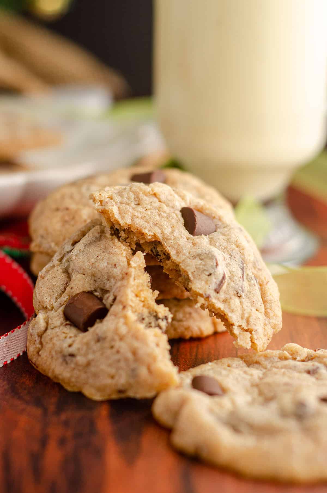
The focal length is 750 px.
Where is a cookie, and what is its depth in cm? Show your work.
Pixel: (82, 210)
Edges: (29, 225), (201, 180)
Size in the image = √((201 - 29)² + (225 - 180)²) = 178 px
True size ≈ 6.1 cm
Depth = focal length × true size / size in the image = 750 × 6.1 / 178 = 25.7 cm
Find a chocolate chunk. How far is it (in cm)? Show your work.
Pixel: (84, 310)
Edges: (63, 312), (106, 307)
Size in the image = √((106 - 63)² + (312 - 307)²) = 43 px
True size ≈ 1.2 cm
Depth = focal length × true size / size in the image = 750 × 1.2 / 43 = 20.9 cm
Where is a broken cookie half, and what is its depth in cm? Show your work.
Pixel: (198, 255)
Edges: (108, 187), (280, 325)
Size in the image = √((280 - 108)² + (325 - 187)²) = 221 px
True size ≈ 6.4 cm
Depth = focal length × true size / size in the image = 750 × 6.4 / 221 = 21.7 cm
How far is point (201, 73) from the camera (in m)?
0.315
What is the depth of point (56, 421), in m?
0.197
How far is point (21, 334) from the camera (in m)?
0.229
